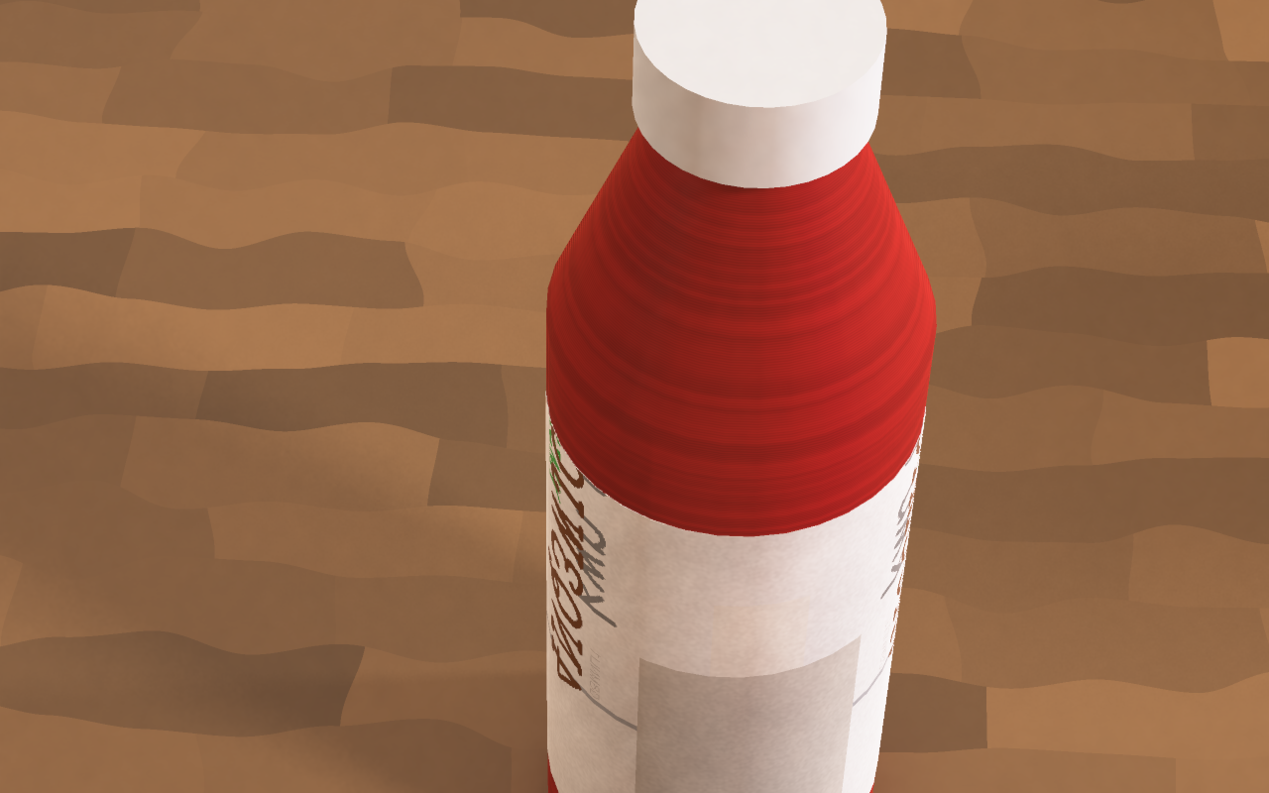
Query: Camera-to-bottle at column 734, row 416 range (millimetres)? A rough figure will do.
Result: 377
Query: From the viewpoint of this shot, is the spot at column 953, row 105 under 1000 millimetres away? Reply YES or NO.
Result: YES
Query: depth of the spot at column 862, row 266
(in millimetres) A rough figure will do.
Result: 374
